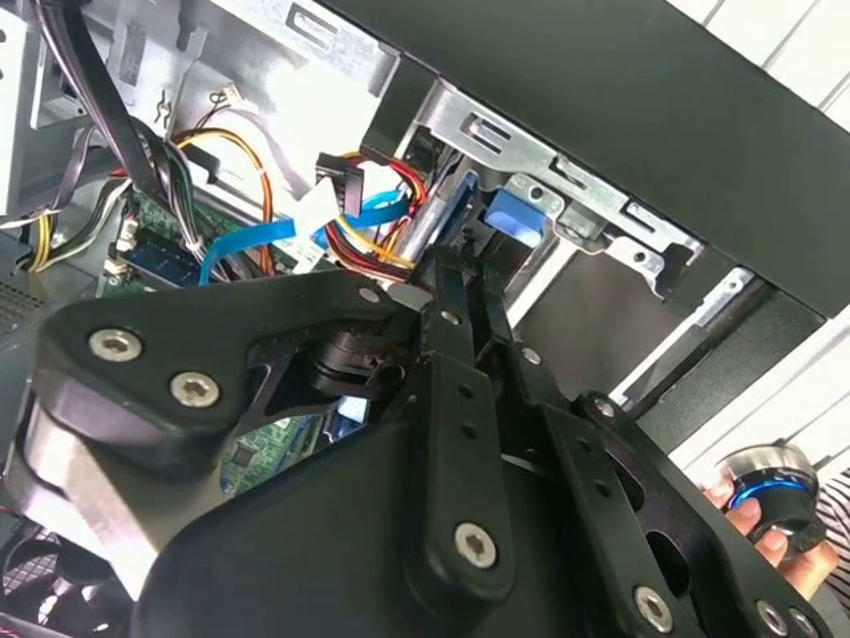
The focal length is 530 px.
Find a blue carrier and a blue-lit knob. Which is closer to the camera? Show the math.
Blue carrier: pixel (511, 219), depth ≈ 14.6 cm
Blue-lit knob: pixel (765, 485), depth ≈ 37.1 cm
Comparison: 14.6 < 37.1
Closer: blue carrier
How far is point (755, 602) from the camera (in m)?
0.078
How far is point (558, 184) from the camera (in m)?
0.134
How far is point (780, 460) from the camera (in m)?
0.377
